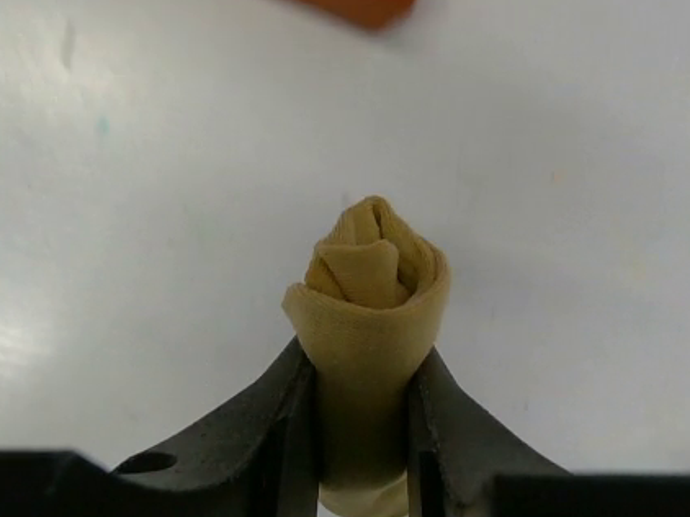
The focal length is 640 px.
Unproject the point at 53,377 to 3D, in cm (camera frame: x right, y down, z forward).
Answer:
(-11.9, 4.9, 26.9)

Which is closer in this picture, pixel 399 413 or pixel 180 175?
pixel 399 413

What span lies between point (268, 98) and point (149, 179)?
0.06 metres

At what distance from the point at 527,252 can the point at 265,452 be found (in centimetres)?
25.4

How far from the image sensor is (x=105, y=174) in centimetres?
26.2

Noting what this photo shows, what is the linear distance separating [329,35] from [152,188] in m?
0.10

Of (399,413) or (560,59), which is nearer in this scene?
(399,413)

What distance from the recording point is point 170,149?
0.27 metres

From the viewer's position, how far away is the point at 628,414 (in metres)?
0.34

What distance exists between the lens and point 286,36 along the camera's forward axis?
27.0 cm

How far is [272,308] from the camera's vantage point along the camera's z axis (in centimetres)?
28.7

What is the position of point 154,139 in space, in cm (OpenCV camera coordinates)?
(-7.6, -4.8, 26.4)

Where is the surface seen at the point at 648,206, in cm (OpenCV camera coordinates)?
(16.0, -2.7, 32.6)

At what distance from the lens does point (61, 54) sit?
252 mm

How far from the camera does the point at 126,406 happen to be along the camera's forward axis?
10.95 inches

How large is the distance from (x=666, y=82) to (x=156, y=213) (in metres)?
0.26

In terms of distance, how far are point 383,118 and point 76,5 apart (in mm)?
128

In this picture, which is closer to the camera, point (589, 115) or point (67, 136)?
point (67, 136)

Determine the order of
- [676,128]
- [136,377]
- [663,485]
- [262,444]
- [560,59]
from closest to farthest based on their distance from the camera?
[663,485] → [262,444] → [136,377] → [560,59] → [676,128]

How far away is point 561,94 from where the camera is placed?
305 millimetres

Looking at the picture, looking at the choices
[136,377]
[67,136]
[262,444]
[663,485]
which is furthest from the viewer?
[136,377]

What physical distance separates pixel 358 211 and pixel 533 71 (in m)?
0.20

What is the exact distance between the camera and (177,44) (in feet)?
0.86
